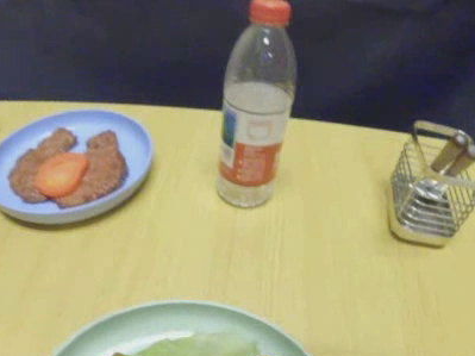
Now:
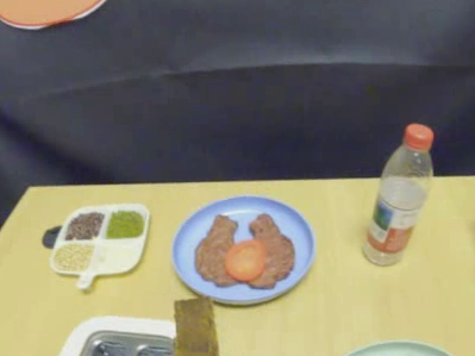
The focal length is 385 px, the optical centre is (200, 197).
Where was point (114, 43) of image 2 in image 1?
out of view
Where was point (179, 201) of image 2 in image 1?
[31, 114]
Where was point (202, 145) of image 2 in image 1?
[83, 72]
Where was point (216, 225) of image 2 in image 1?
[52, 137]
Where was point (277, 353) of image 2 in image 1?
[59, 291]
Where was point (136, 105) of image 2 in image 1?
[22, 24]
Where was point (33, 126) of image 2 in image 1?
out of view
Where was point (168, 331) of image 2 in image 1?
out of view
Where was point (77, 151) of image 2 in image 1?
out of view
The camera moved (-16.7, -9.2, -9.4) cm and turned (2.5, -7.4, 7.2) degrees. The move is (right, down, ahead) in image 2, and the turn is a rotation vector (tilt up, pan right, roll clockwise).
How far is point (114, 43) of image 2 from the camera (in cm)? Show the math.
Match in image 1: out of view, so can't triangulate
Depth ≈ 65.3 cm
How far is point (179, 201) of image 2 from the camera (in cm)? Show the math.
Match in image 1: (31, 114)
Lens distortion: too large to triangulate
Depth ≈ 67.7 cm
